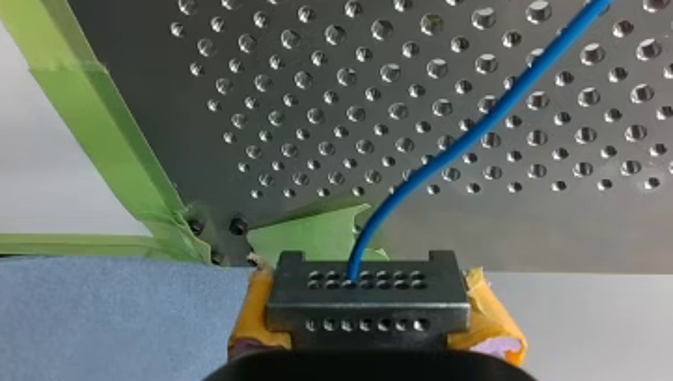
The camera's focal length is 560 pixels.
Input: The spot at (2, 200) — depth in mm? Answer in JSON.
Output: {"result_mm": 386}
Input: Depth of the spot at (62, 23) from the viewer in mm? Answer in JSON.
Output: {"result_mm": 268}
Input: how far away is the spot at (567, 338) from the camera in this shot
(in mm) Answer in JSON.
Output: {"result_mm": 372}
